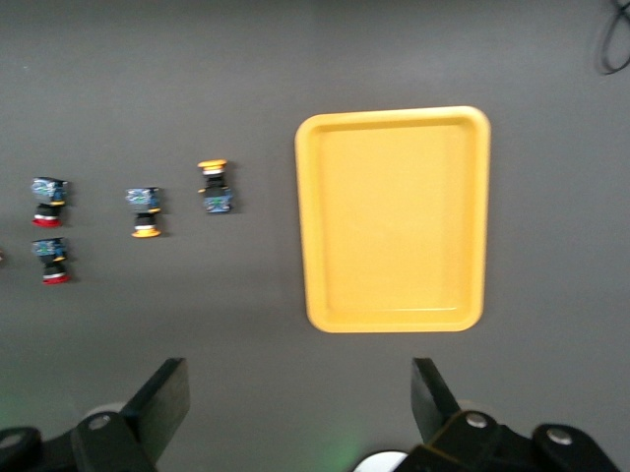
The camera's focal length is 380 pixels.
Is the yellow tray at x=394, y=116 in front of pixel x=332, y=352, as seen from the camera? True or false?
True.

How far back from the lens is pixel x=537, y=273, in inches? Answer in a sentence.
From the lens, pixel x=537, y=273 is about 22.9 in away.

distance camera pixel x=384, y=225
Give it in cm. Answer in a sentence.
From the viewpoint of this photo, pixel x=384, y=225 is 58.6 cm away.

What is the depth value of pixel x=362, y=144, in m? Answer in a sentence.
In camera coordinates, pixel x=362, y=144 has a depth of 0.561 m.

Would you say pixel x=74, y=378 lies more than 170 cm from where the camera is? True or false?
False.

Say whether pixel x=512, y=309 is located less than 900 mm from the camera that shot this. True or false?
True.

